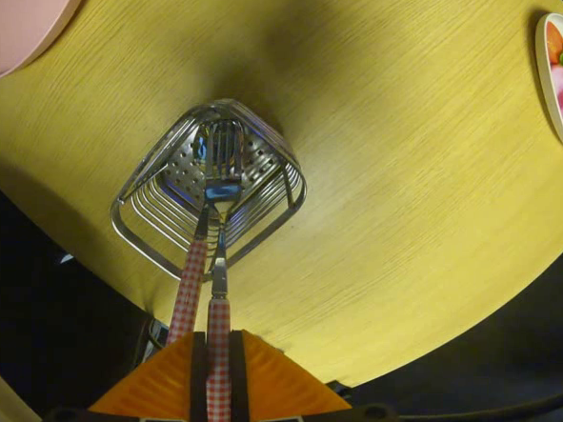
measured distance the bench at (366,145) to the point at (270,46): 0.110 metres
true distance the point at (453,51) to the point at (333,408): 0.279 metres
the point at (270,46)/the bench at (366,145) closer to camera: The point at (270,46)
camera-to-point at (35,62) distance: 0.182 metres
